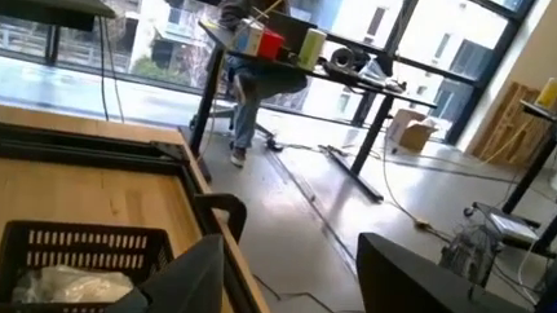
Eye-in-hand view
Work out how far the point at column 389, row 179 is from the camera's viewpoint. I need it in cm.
Looks like 363.9 cm.
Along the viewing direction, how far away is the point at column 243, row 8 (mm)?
Approximately 2646 mm.
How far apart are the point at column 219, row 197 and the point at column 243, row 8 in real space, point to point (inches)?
My estimate is 89.5 in.
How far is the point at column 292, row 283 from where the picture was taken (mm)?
The depth is 1927 mm.
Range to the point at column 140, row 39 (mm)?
3429 mm or so.
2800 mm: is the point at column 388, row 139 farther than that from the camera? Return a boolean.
true
